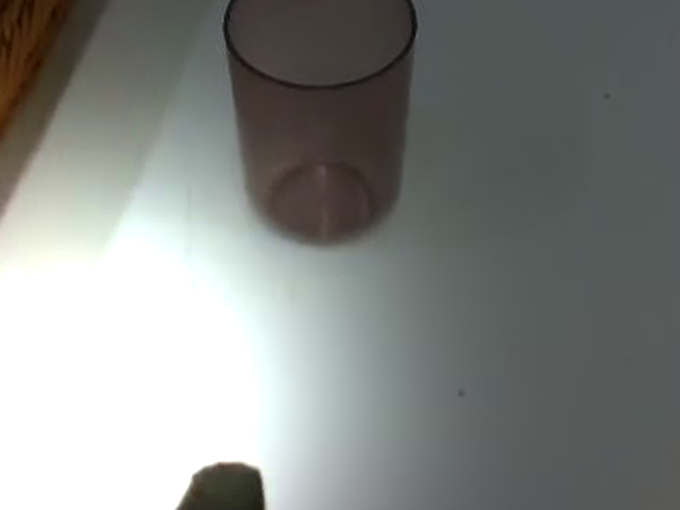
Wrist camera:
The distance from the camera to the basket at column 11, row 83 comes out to 18.9 in.
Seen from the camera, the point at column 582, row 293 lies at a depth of 18.8 in.
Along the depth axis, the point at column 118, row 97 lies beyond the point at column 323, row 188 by 3.2 in.
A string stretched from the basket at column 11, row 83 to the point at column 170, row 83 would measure 3.5 in.
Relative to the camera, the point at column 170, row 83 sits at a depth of 21.7 in.
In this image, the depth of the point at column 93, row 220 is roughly 19.7 in.
